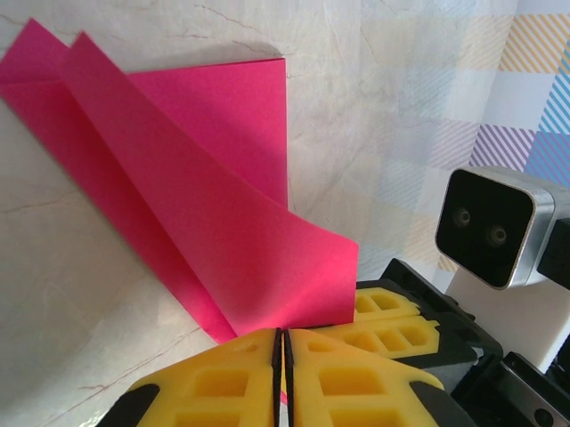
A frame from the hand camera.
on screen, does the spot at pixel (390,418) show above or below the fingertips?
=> below
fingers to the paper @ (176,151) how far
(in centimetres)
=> 5.7
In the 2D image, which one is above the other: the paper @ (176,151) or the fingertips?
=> the paper @ (176,151)
